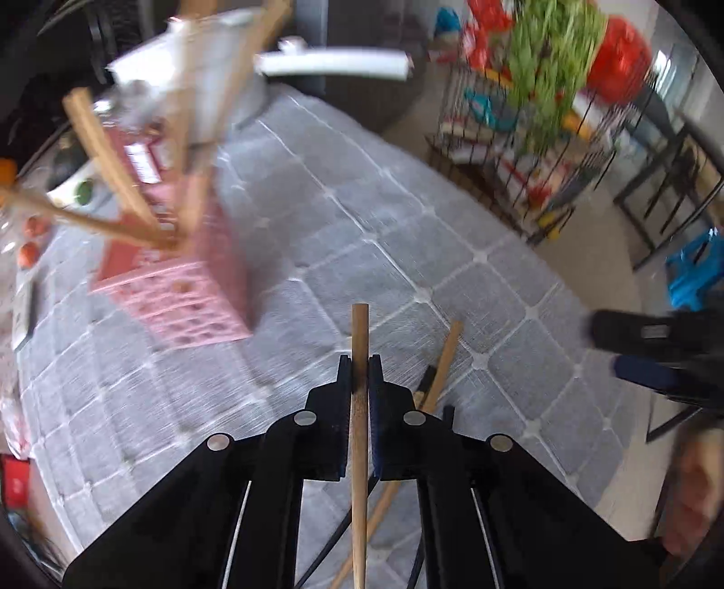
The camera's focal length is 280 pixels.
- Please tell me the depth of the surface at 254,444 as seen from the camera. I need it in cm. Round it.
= 7
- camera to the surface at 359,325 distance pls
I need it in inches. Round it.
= 5
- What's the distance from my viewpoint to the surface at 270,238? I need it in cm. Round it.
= 24
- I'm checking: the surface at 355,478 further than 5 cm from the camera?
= Yes
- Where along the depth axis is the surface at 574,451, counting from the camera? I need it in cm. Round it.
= 15
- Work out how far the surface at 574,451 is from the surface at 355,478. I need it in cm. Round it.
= 19
